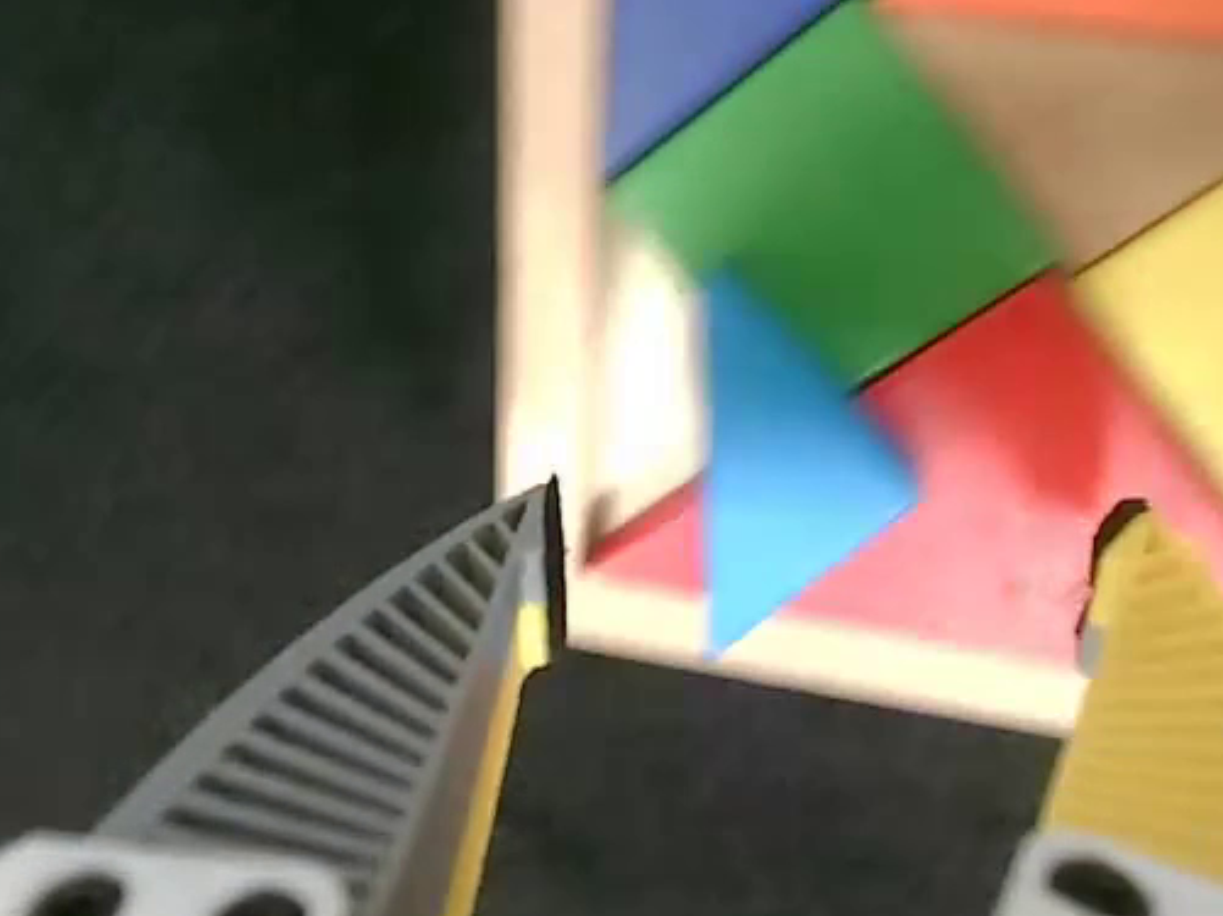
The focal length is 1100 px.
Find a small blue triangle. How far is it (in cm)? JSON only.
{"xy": [809, 477], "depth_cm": 14.0}
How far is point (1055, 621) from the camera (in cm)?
15.2
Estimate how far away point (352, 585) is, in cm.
17.9
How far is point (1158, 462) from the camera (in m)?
0.142
